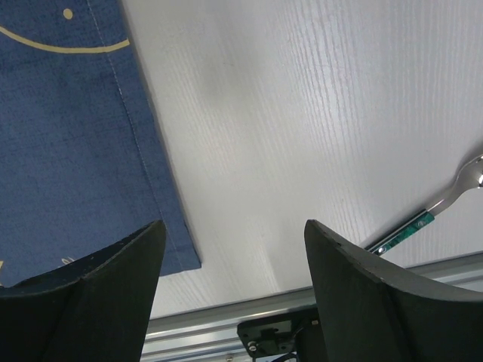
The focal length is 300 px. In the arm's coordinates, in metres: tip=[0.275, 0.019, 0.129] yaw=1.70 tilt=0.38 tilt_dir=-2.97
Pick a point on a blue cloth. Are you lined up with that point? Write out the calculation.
Blue cloth: pixel (86, 179)
Going straight down, the gripper lands at: (238, 143)
Offset right in the picture ≈ -0.137 m
Offset up in the picture ≈ -0.036 m
Picture right, in the arm's axes = (cos(yaw), sin(yaw)) = (cos(1.70), sin(1.70)) = (-0.129, 0.992)
Picture up, in the arm's axes = (-sin(yaw), cos(yaw)) = (-0.992, -0.129)
Move = offset right × picture right + offset up × picture up = -0.137 × (-0.129, 0.992) + (-0.036) × (-0.992, -0.129) = (0.053, -0.131) m
New position = tip + move = (0.275, 0.019) + (0.053, -0.131) = (0.328, -0.112) m
Length of the move = √(0.053² + (-0.131)²) = 0.141 m
Lined up (within 0.02 m)? 0.141 ≥ 0.02, so no
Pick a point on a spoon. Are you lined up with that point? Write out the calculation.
Spoon: pixel (469, 179)
Going straight down, the gripper lands at: (238, 143)
Offset right in the picture ≈ 0.204 m
Offset up in the picture ≈ -0.028 m
Picture right, in the arm's axes = (cos(yaw), sin(yaw)) = (cos(1.70), sin(1.70)) = (-0.129, 0.992)
Picture up, in the arm's axes = (-sin(yaw), cos(yaw)) = (-0.992, -0.129)
Move = offset right × picture right + offset up × picture up = 0.204 × (-0.129, 0.992) + (-0.028) × (-0.992, -0.129) = (0.001, 0.206) m
New position = tip + move = (0.275, 0.019) + (0.001, 0.206) = (0.276, 0.225) m
Length of the move = √(0.001² + 0.206²) = 0.206 m
Lined up (within 0.02 m)? 0.206 ≥ 0.02, so no
